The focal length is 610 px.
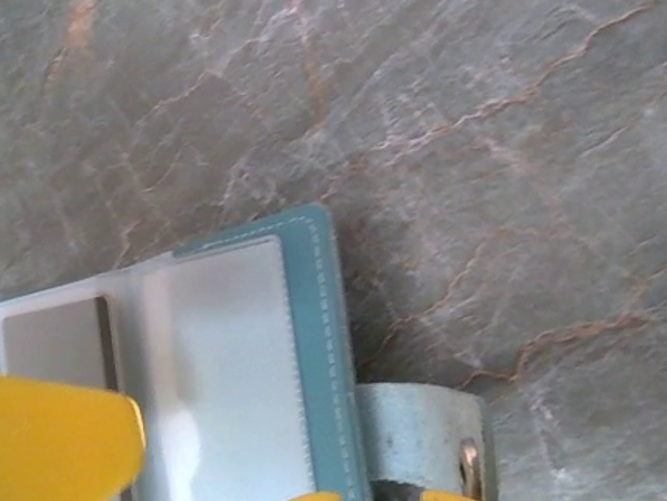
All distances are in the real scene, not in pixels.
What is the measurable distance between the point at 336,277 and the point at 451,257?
29 mm

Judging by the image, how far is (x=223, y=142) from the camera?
0.585ft

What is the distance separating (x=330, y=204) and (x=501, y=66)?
54mm

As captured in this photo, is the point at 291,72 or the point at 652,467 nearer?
the point at 652,467

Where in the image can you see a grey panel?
(55, 374)

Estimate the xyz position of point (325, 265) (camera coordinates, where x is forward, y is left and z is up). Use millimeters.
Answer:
(135, 1, -3)

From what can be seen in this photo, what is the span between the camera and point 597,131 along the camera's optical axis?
4.99 inches

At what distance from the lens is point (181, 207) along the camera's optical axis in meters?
0.186

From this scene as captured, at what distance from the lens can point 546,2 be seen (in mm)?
133

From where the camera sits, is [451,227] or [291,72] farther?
[291,72]

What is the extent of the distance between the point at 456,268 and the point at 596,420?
4.6 cm

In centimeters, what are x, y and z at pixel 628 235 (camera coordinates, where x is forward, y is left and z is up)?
(12.3, -6.2, 0.3)

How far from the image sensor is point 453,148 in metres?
0.143

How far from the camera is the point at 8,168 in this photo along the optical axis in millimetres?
229

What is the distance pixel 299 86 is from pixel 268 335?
0.220ft

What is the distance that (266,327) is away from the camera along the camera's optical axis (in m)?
0.147

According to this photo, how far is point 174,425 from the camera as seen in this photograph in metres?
0.167

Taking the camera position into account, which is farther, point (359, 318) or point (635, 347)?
point (359, 318)
